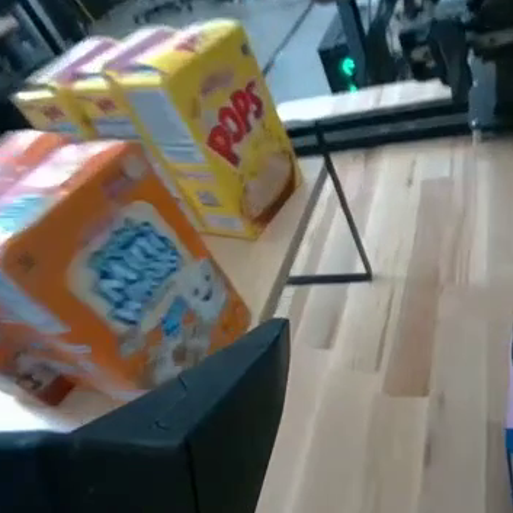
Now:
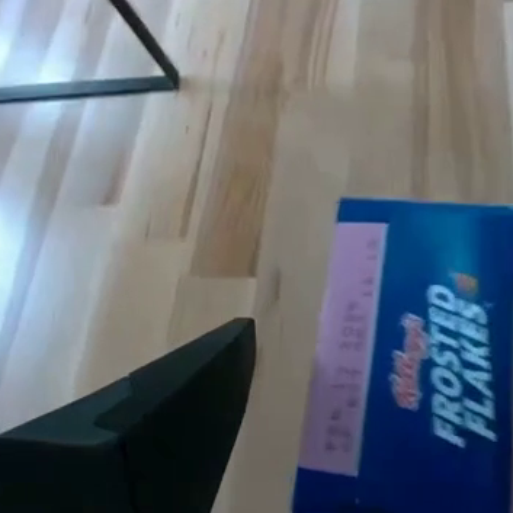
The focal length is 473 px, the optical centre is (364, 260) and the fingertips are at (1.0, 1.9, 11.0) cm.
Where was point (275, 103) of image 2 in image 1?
[435, 292]
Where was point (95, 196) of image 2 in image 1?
[318, 343]
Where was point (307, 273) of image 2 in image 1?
[463, 397]
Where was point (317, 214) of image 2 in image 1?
[467, 359]
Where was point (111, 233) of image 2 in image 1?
[329, 366]
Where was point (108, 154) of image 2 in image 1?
[325, 318]
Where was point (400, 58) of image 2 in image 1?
out of view
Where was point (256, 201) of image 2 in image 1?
[426, 349]
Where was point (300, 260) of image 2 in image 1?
[457, 388]
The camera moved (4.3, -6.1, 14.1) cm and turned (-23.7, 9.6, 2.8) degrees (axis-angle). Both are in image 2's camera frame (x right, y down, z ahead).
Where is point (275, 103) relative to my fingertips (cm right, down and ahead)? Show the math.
In image 1: (435, 292)
Lens distortion: small
With the camera's turn undone = (435, 292) rotated by (23.7, -9.6, -2.8) degrees = (352, 88)
Parallax in x = 352 - 275 = 77 px
Pixels from centre = 352 - 364 = -12 px
Depth = (focal length · move right - pixels from centre · move ahead) / parallax = (473 · 4.3 - (-12) · 14.1) / 77 = (2033.9 - (-169.2)) / 77 = 2203.1 / 77 = 28.6 cm
Right of the camera = (x - centre x) · depth / focal length = (275 - 364) · 28.6 / 473 = -5.4 cm
Down from the camera = (y - centre y) · depth / focal length = (103 - 260) · 28.6 / 473 = -9.5 cm
From the fingertips = (right, down, depth) - fingertips = (-5.4, -9.5, 28.6) - (1.0, 1.9, 11.0) = (-6.4, -11.4, 17.6) cm
Between the fingers? no
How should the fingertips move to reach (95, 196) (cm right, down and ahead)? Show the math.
In image 1: (318, 343)
Lens distortion: small
With the camera's turn undone = (318, 343) rotated by (23.7, -9.6, -2.8) degrees = (233, 148)
Parallax in x = 233 - 95 = 138 px
Pixels from centre = 233 - 364 = -131 px
Depth = (focal length · move right - pixels from centre · move ahead) / parallax = (473 · 4.3 - (-131) · 14.1) / 138 = (2033.9 - (-1847.1)) / 138 = 3881 / 138 = 28.1 cm
Right of the camera ≈ -16.2 cm
Down from the camera ≈ -3.8 cm
From the fingertips = (right, down, depth) - fingertips = (-16.2, -3.8, 28.1) - (1.0, 1.9, 11.0) = (-17.2, -5.7, 17.1) cm
Between the fingers? no
